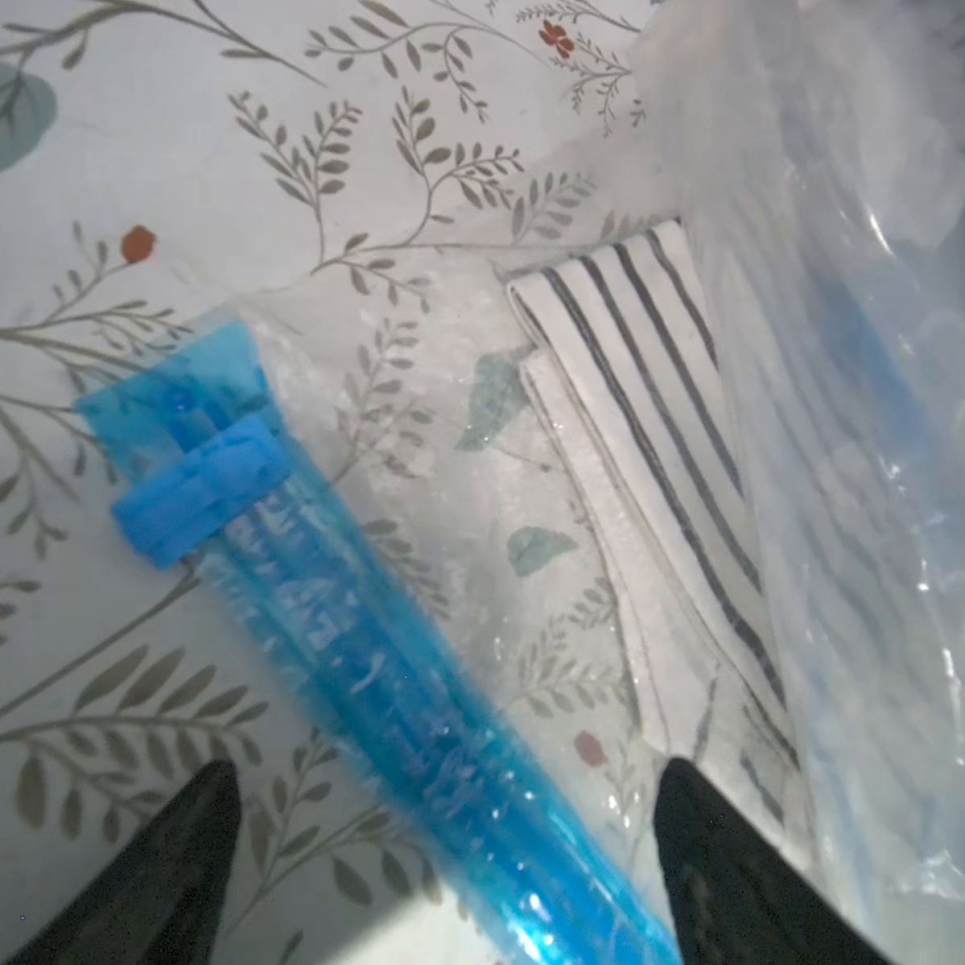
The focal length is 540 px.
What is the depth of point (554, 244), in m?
0.169
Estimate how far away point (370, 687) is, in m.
0.113
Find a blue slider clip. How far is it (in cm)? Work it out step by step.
Location: (203, 488)
Opposite edges: (180, 458), (225, 525)
Span in the image = √((225 - 180)² + (525 - 458)²) = 81 px
True span ≈ 1.4 cm
Distance from the camera = focal length × true span / span in the image = 540 × 1.4 / 81 = 9.3 cm
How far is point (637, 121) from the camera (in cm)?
20.5
